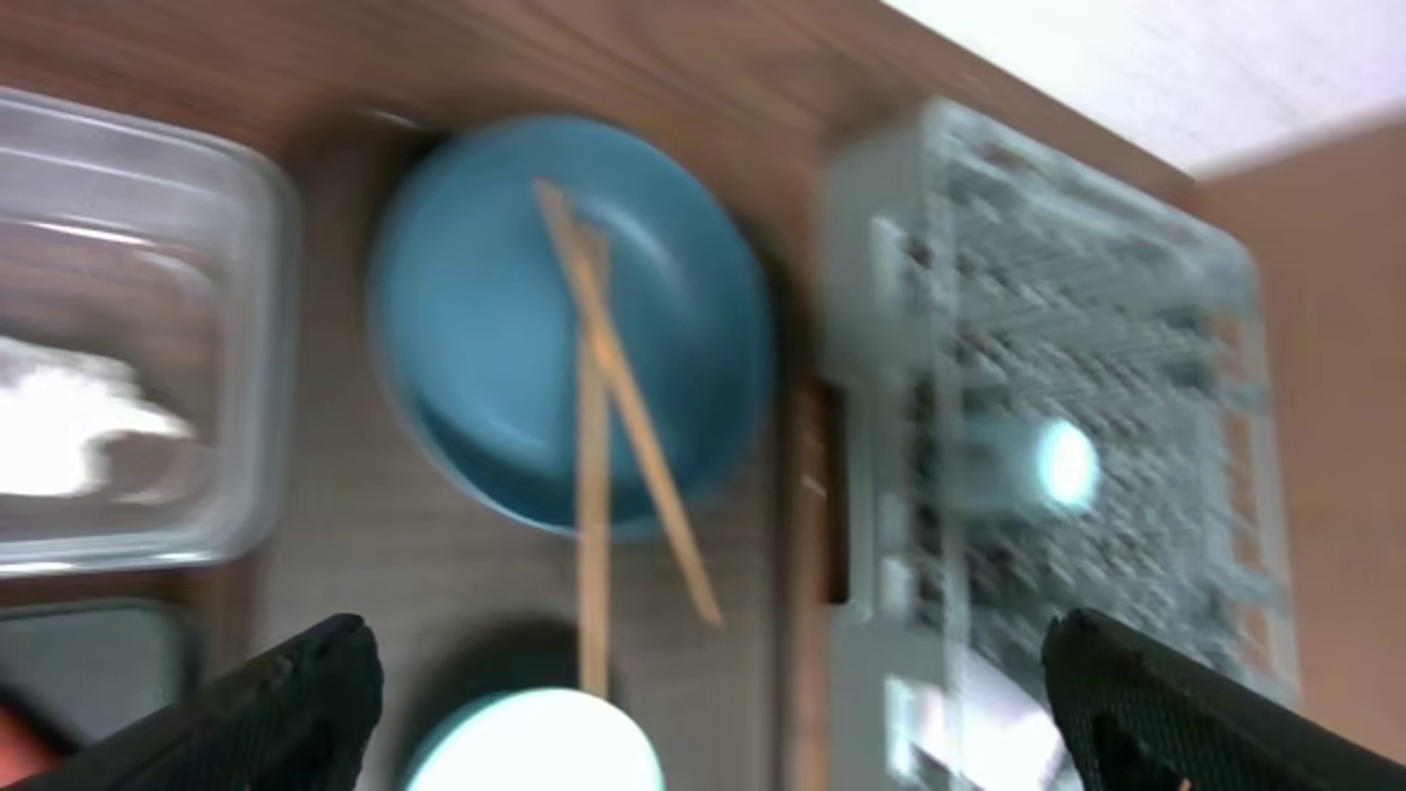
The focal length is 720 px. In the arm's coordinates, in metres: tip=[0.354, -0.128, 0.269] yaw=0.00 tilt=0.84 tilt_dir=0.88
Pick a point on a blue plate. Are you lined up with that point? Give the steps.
Blue plate: pixel (471, 297)
Spot straight below the gripper: (348, 543)
Offset right in the image ≈ 0.046 m
Offset up in the image ≈ 0.120 m
Image right, in the arm's axes = (cos(yaw), sin(yaw)) = (cos(0.00), sin(0.00)) = (1.000, 0.000)
Image up, in the arm's axes = (-sin(yaw), cos(yaw)) = (0.000, 1.000)
Move = offset right × image right + offset up × image up = 0.046 × (1.000, 0.000) + 0.120 × (0.000, 1.000) = (0.046, 0.120) m
Target = tip + move = (0.354, -0.128) + (0.046, 0.120) = (0.400, -0.008) m
Length of the move = √(0.046² + 0.120²) = 0.129 m
Lined up (within 0.02 m)? 0.129 ≥ 0.02, so no
